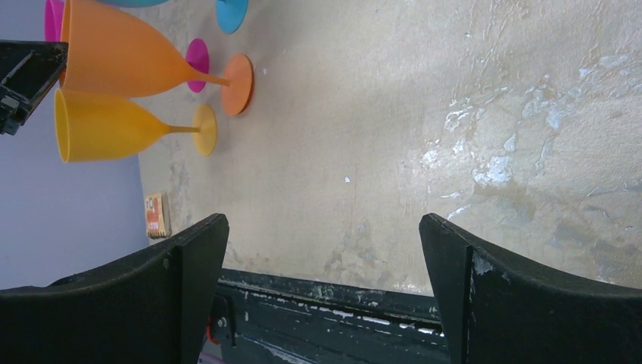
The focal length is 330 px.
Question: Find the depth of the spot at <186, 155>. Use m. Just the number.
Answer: 0.526

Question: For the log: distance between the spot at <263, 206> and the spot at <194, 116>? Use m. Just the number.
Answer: 0.204

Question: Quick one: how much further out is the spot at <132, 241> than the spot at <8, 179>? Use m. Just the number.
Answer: 0.125

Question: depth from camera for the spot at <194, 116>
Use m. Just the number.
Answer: 0.489

